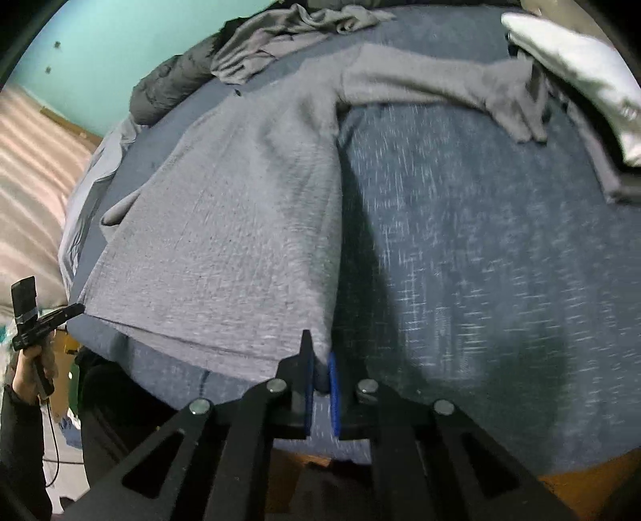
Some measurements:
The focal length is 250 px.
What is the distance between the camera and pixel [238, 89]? 54.7cm
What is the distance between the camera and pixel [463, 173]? 20.3cm
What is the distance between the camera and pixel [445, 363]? 15.3cm
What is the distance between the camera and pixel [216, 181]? 32.2cm
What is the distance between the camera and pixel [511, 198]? 17.1cm
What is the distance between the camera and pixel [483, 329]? 15.0cm
